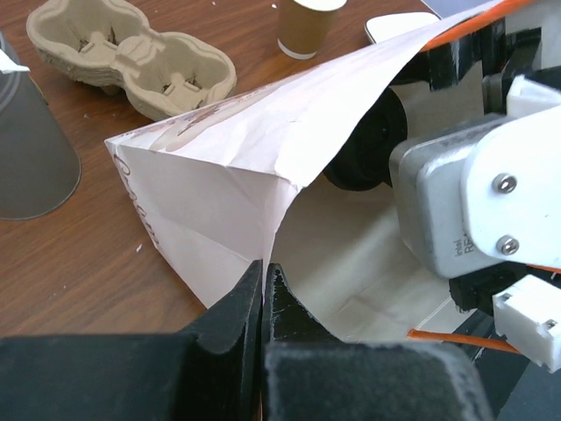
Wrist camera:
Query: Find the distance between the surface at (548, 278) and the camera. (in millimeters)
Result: About 102 millimeters.
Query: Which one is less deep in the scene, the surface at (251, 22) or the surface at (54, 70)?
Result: The surface at (54, 70).
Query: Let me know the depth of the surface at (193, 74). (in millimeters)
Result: About 402 millimeters.
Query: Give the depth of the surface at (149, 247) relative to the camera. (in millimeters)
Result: About 349 millimeters.
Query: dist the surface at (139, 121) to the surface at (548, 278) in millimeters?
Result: About 413 millimeters.
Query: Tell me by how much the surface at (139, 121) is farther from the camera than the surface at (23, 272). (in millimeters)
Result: About 86 millimeters.
